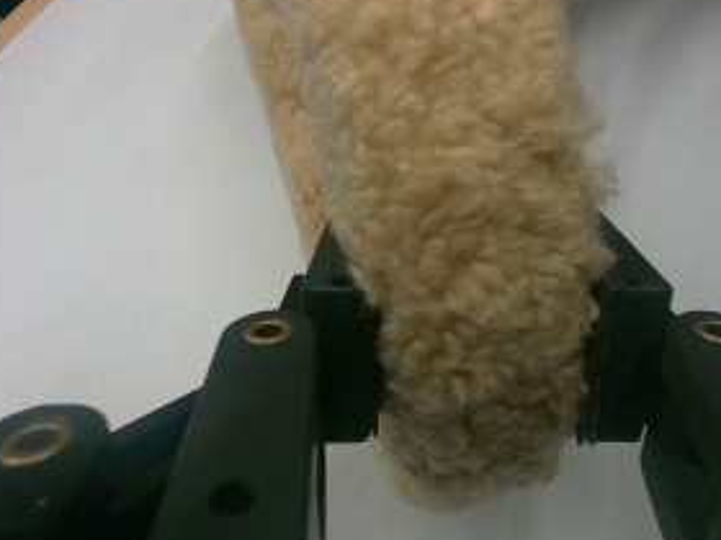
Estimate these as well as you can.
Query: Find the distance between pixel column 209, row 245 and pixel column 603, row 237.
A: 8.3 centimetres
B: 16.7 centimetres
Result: B
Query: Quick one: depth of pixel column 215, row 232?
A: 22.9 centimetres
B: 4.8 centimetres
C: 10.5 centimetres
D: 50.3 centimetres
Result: A
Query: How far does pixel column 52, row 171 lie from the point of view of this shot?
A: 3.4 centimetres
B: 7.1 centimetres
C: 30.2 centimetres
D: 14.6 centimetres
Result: C
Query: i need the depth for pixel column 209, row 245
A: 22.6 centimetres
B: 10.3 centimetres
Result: A
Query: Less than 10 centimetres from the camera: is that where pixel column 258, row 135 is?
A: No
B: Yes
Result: A
